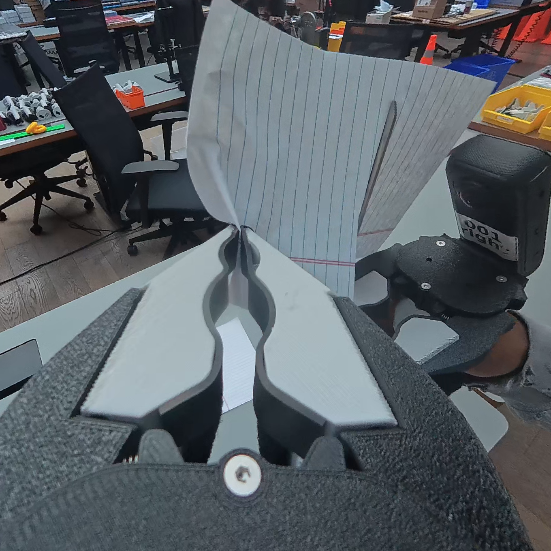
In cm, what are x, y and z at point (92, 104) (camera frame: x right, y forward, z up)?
(-81.3, 132.1, 76.0)

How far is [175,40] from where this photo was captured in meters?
1.870

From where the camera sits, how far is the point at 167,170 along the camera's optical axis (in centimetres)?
128.2

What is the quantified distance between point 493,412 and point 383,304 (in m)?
0.584

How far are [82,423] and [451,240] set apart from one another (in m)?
0.260

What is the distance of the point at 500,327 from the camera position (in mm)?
206

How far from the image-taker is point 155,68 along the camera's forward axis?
217.4 centimetres

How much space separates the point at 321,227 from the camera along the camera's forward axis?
160mm

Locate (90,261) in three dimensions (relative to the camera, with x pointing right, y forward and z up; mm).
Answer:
(-1167, 1913, 97)

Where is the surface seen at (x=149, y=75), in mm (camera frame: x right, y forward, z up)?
(-869, 2090, 1379)

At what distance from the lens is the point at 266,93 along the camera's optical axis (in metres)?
0.130

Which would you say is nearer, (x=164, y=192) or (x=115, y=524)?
(x=115, y=524)

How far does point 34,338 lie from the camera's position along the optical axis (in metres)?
0.693

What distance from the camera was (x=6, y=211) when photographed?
7.258ft

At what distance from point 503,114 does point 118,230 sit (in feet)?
7.141

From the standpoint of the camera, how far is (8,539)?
0.042 meters

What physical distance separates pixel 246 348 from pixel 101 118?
131.2 centimetres

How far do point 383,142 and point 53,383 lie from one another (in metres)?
0.153

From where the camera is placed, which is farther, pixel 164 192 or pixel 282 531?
pixel 164 192

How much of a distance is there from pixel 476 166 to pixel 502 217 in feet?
0.116
